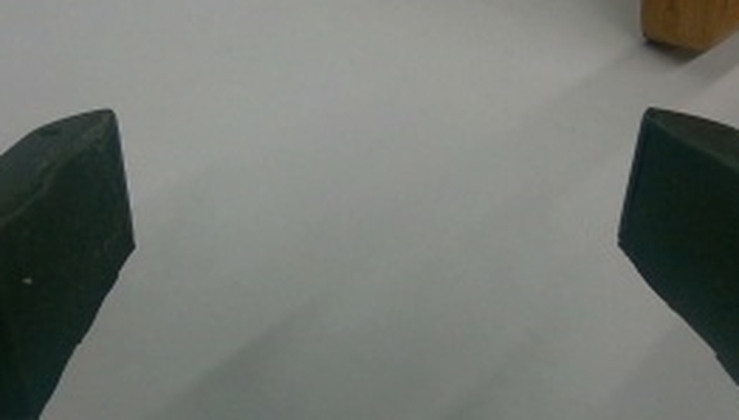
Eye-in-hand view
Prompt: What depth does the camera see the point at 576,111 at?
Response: About 17.5 cm.

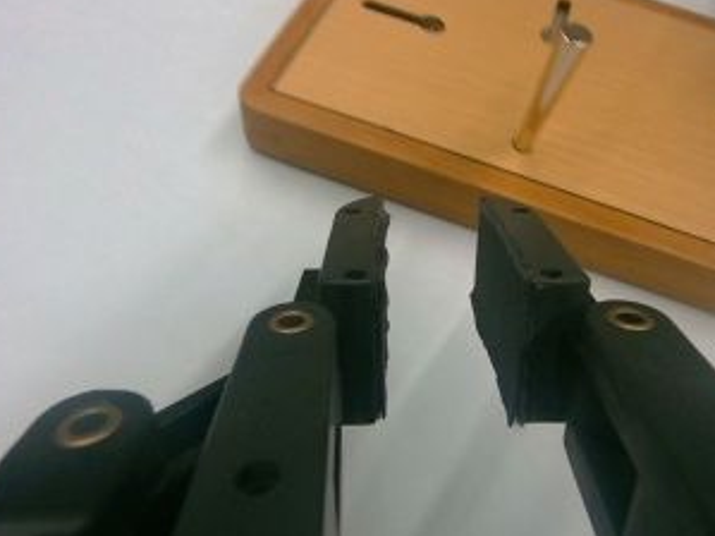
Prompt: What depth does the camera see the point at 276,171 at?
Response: About 16.9 cm.

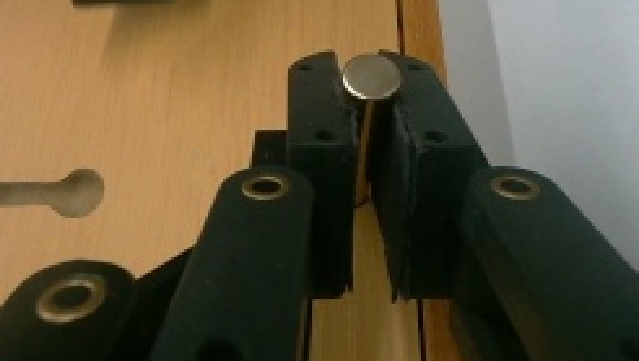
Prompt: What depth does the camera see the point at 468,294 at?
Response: About 7.9 cm.

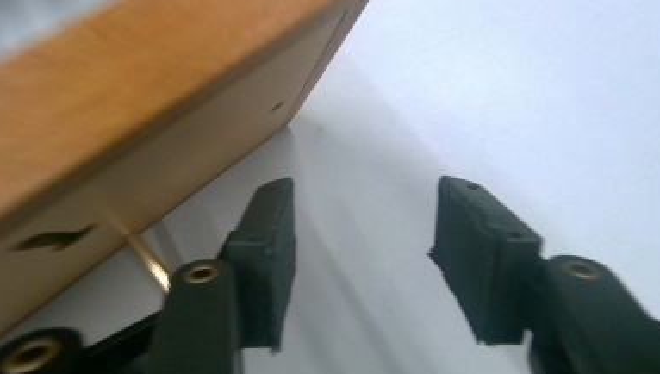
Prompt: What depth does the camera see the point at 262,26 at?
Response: About 7.0 cm.

